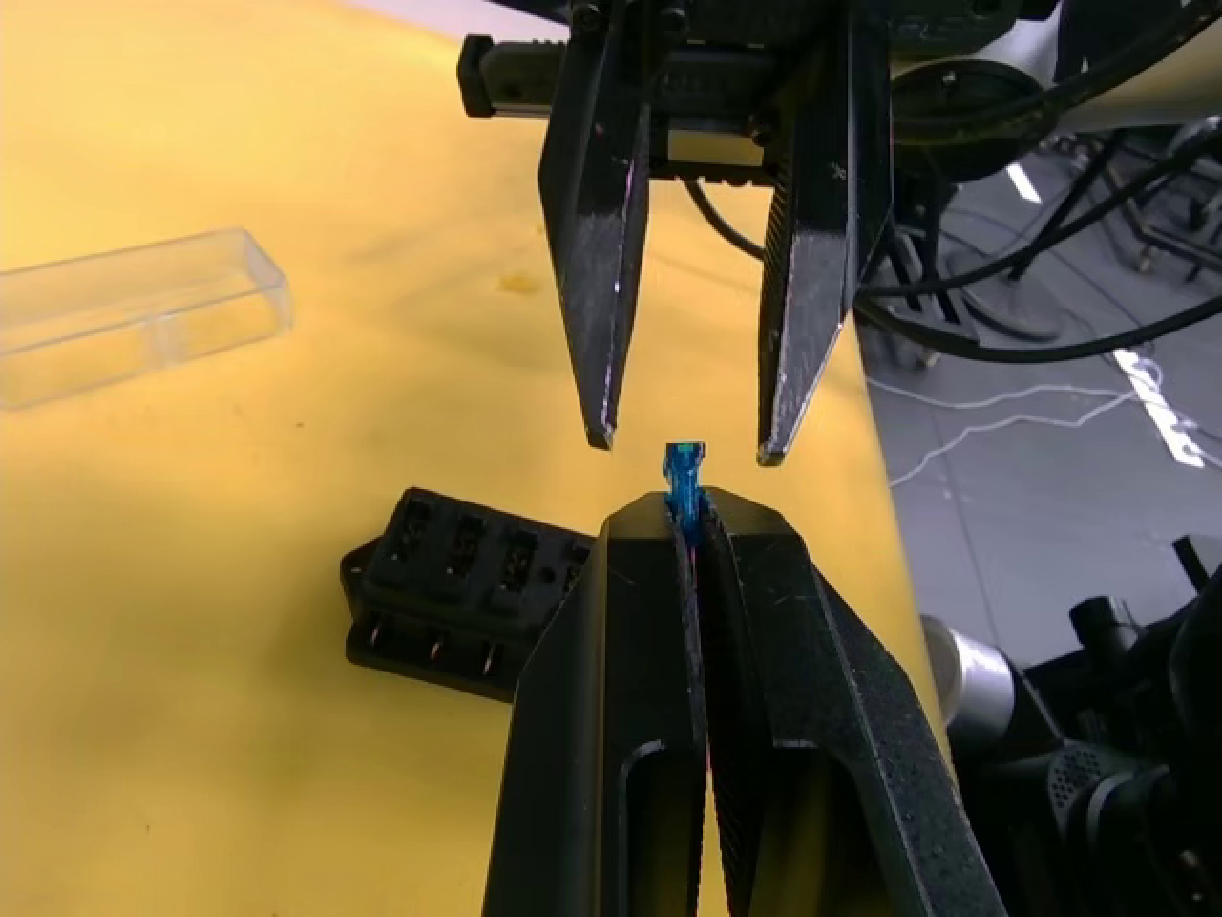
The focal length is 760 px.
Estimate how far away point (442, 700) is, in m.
0.20
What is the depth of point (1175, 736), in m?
0.29
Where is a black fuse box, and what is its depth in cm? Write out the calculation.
Position in the image: (455, 593)
Opposite edges: (432, 680), (480, 507)
Apparent size = √((480 - 432)² + (680 - 507)²) = 180 px
Physical size ≈ 4.6 cm
Distance = focal length · physical size / apparent size = 760 · 4.6 / 180 = 19.4 cm
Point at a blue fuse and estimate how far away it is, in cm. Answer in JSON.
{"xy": [684, 457], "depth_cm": 9.4}
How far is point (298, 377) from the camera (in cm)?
24.9
